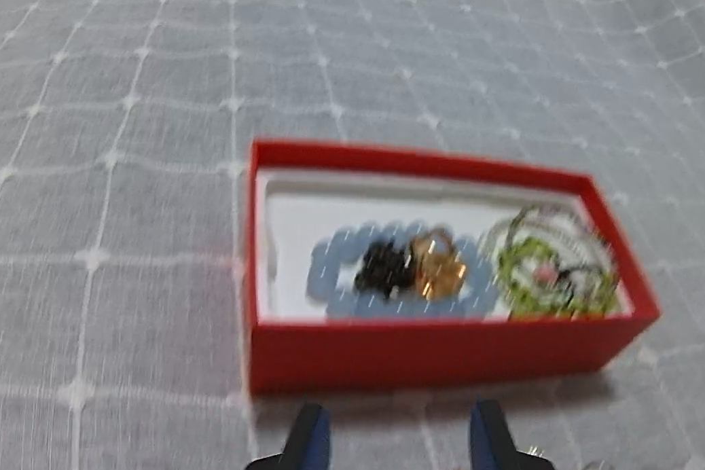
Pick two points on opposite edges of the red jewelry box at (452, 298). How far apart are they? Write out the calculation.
Real span ~ 10.8 cm
Endpoints: (449, 155), (454, 384)
Span in pixels = sqrt((454 - 449)**2 + (384 - 155)**2) = 229 px
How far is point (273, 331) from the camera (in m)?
0.157
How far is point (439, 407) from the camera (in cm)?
21.6
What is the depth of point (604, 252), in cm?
24.5
